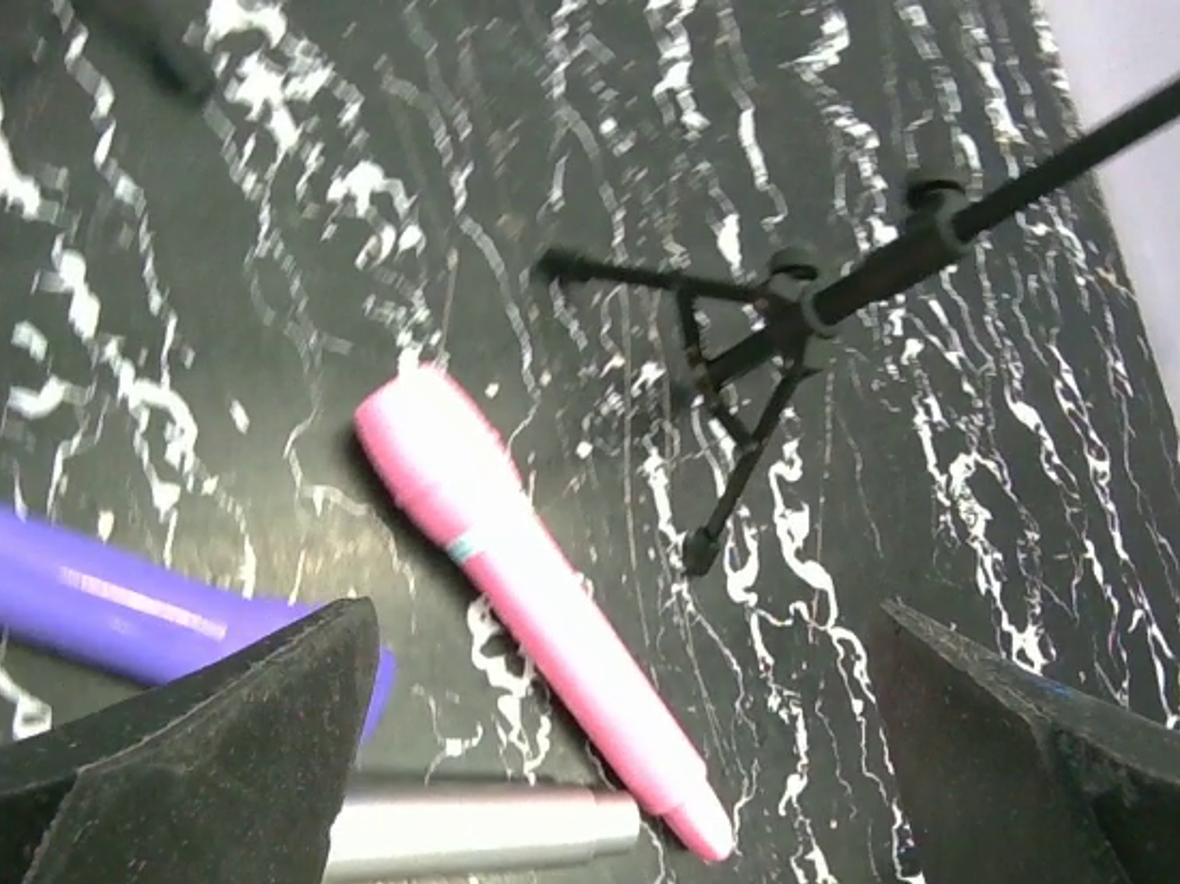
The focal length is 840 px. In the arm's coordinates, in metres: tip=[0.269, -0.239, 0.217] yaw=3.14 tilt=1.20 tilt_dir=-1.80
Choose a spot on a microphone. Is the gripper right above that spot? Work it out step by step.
Microphone: pixel (445, 466)
Going straight down, the gripper lands at: (360, 689)
Offset right in the image ≈ 0.014 m
Offset up in the image ≈ 0.078 m
Image right, in the arm's axes = (cos(yaw), sin(yaw)) = (cos(3.14), sin(3.14)) = (-1.000, 0.002)
Image up, in the arm's axes = (-sin(yaw), cos(yaw)) = (-0.002, -1.000)
Move = offset right · image right + offset up · image up = 0.014 · (-1.000, 0.002) + 0.078 · (-0.002, -1.000) = (-0.014, -0.078) m
New position = tip + move = (0.269, -0.239) + (-0.014, -0.078) = (0.255, -0.317) m
Length of the move = √((-0.014)² + (-0.078)²) = 0.079 m
Lined up (within 0.02 m)? 0.079 ≥ 0.02, so no
